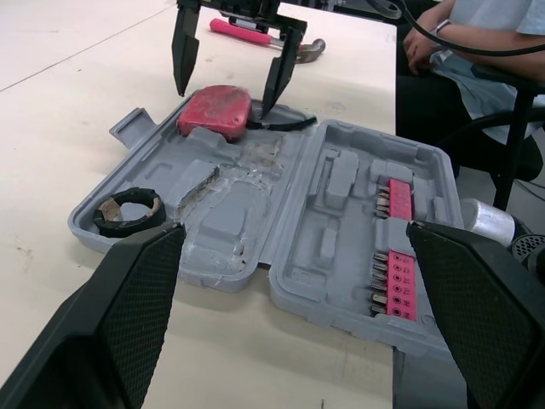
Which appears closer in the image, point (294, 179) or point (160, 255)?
point (160, 255)

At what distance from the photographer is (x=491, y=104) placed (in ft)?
2.750

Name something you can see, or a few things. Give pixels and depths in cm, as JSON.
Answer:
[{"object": "open tool case", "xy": [341, 214], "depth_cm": 24.2}]

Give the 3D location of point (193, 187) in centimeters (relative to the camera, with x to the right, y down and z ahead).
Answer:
(-5.5, -1.3, 24.0)

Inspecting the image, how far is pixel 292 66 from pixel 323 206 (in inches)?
4.82

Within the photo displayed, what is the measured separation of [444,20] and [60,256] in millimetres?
1078

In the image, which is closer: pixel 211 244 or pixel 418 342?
pixel 418 342

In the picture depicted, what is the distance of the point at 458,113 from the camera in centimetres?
87.2

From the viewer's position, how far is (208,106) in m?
0.300

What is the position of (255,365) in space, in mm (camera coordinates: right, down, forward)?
(-7, 84, 173)

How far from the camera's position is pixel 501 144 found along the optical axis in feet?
2.851

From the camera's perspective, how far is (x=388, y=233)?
22.2 centimetres

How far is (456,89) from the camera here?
0.869m

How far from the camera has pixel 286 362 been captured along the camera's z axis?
176 millimetres

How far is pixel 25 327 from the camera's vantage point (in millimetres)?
174

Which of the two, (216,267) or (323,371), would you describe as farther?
(216,267)

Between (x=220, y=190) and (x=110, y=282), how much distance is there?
0.188 metres

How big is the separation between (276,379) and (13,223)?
0.196m
